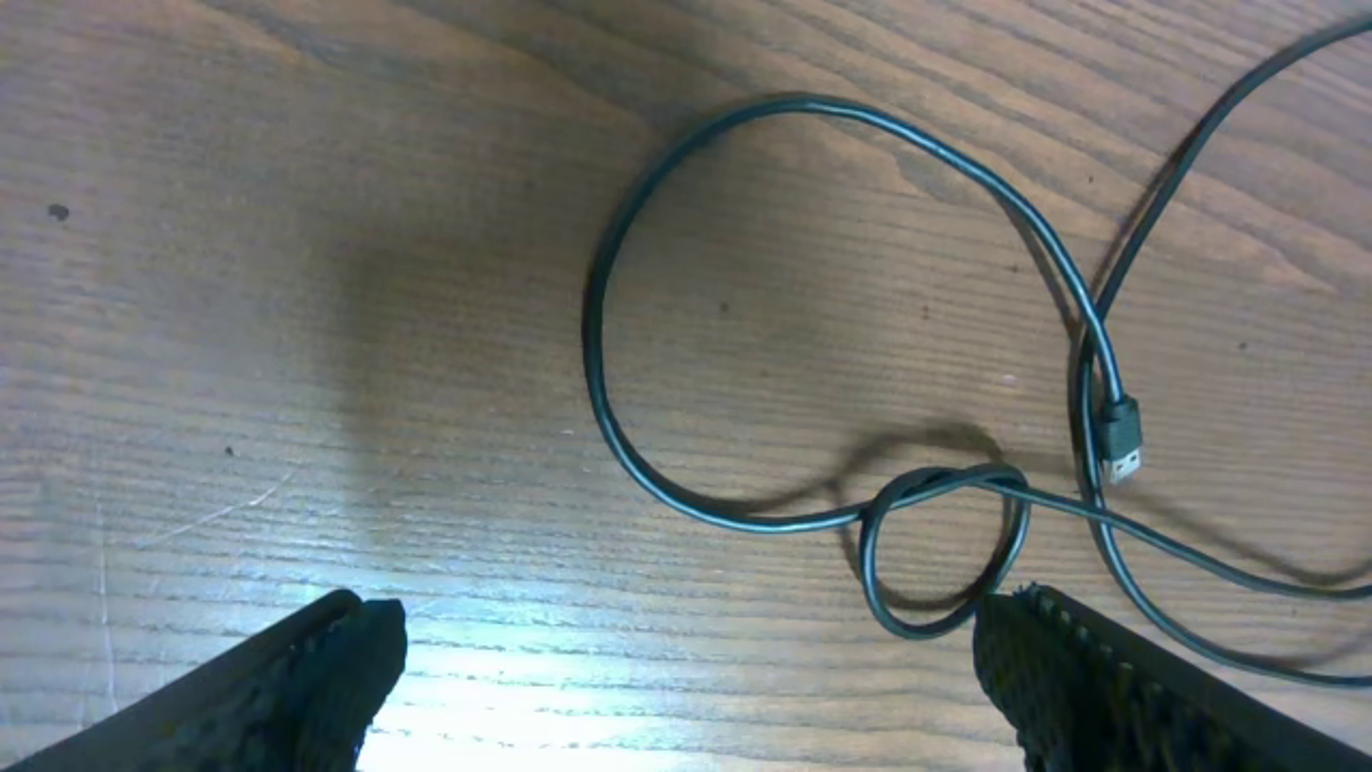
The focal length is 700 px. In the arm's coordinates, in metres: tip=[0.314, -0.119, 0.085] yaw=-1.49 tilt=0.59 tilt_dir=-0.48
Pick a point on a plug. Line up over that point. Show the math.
Plug: at (1122, 442)
Spot straight below the gripper: (567, 525)
Offset right in the image: about 0.179 m
Offset up in the image: about 0.021 m
Image right, in the arm's axes = (cos(yaw), sin(yaw)) = (cos(-1.49), sin(-1.49)) = (0.081, -0.997)
Image up, in the arm's axes = (-sin(yaw), cos(yaw)) = (0.997, 0.081)
Move = offset right * image right + offset up * image up = 0.179 * (0.081, -0.997) + 0.021 * (0.997, 0.081) = (0.035, -0.177) m
Goal = tip + move = (0.314, -0.119) + (0.035, -0.177) = (0.349, -0.296) m
Distance to move = sqrt(0.035^2 + (-0.177)^2) = 0.180 m
Lined up already (within 0.02 m)? 0.180 >= 0.02, so no
